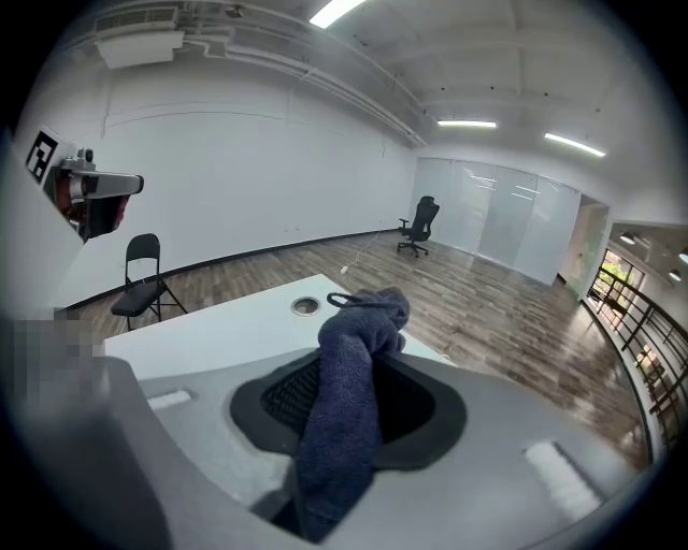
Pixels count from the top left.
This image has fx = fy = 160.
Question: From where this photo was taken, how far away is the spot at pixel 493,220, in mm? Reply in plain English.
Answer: The distance between the lens and the spot at pixel 493,220 is 2841 mm.

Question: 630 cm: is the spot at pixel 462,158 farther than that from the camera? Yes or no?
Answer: no

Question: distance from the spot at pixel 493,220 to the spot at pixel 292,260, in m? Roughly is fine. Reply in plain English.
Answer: Taking depth into account, the spot at pixel 493,220 and the spot at pixel 292,260 are 4.22 m apart.

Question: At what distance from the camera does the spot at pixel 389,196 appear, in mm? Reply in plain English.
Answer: The camera is separated from the spot at pixel 389,196 by 3787 mm.

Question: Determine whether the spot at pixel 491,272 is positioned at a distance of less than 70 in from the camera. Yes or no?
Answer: no

